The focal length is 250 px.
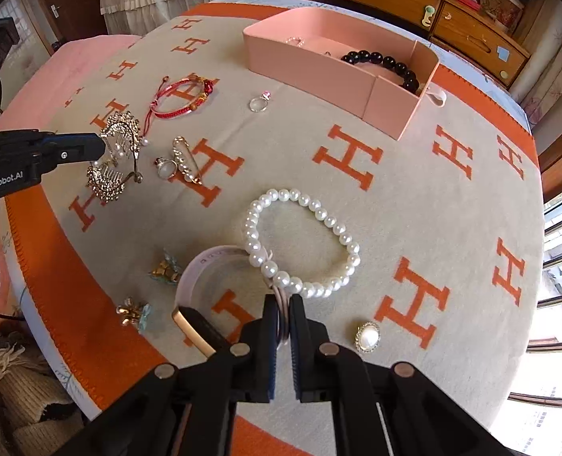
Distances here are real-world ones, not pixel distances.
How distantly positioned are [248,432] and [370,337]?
3.78 inches

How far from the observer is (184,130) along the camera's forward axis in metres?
0.188

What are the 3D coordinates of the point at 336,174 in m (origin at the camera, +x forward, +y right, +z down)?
(0.168, 0.039, -0.038)

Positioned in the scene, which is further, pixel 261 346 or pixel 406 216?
pixel 406 216

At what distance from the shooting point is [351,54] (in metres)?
0.208

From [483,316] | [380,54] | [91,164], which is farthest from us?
[380,54]

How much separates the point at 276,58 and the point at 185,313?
217mm

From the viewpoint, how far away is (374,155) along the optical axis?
17.5 cm

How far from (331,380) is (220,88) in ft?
0.808

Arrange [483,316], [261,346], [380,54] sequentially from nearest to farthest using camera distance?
[261,346]
[483,316]
[380,54]

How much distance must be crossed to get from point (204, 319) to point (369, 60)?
296mm

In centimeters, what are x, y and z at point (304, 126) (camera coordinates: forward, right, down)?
(18.5, 1.9, -8.2)

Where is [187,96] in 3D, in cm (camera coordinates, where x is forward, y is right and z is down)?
(20.6, -9.3, -13.3)

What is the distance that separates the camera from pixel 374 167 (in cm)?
17.1

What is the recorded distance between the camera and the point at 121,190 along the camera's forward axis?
0.555ft

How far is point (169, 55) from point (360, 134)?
276 mm

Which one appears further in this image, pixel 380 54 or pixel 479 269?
pixel 380 54

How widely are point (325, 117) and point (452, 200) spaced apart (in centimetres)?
12.5

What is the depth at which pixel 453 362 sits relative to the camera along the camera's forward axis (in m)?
0.118

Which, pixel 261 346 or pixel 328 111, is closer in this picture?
pixel 261 346

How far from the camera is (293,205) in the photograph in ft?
0.526

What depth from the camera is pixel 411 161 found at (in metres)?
0.173

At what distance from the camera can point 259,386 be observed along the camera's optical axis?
59mm
